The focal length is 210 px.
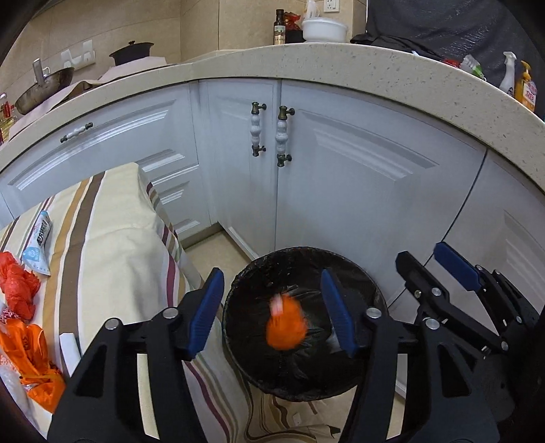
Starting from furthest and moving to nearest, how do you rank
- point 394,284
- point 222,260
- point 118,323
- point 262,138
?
point 222,260 → point 262,138 → point 394,284 → point 118,323

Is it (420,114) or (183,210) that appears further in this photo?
(183,210)

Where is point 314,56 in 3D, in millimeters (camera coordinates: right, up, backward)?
(55, 220, -217)

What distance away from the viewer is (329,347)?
1.093 ft

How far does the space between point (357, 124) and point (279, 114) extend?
13.7 cm

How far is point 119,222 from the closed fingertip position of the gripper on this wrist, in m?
0.190

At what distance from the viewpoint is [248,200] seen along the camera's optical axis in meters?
0.614

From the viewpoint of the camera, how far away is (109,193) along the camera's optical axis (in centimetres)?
24.2

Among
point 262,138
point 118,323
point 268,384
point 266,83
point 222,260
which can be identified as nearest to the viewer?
point 118,323

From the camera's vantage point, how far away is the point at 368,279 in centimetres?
34.3

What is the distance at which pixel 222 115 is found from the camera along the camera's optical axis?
1.702 feet

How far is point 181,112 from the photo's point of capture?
1.896 feet

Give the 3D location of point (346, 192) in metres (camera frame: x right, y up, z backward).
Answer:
(0.118, 0.045, -0.326)

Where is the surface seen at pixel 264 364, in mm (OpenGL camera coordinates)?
(-15, -243, -297)

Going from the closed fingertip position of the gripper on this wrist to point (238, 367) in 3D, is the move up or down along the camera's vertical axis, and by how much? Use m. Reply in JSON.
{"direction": "down", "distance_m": 0.167}

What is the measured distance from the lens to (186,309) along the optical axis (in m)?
0.083

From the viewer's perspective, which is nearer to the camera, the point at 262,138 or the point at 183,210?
the point at 262,138

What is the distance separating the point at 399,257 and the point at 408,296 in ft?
0.802

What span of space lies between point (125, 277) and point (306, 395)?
10.12 inches

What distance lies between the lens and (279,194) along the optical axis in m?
0.475

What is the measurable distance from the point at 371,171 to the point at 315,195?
0.131 meters

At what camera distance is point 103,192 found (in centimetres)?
24.4

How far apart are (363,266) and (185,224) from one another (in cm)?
73.9

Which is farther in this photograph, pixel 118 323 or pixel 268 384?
pixel 268 384

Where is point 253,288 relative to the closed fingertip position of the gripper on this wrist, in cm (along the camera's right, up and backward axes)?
(-3.6, -9.2, -24.8)

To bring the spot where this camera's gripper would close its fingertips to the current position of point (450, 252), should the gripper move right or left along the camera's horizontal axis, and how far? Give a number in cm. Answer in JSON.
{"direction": "right", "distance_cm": 14.5}

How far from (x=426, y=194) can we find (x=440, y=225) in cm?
4.7
